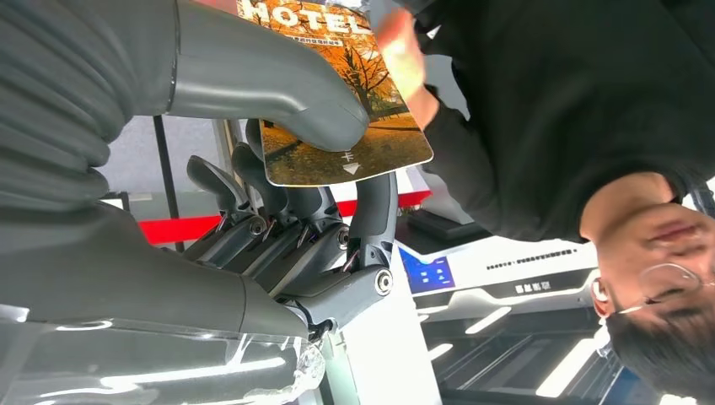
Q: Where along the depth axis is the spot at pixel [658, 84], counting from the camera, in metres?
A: Around 0.506 metres
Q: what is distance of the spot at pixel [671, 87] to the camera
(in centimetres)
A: Around 50.4 centimetres
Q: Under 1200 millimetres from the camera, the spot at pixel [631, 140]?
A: Yes
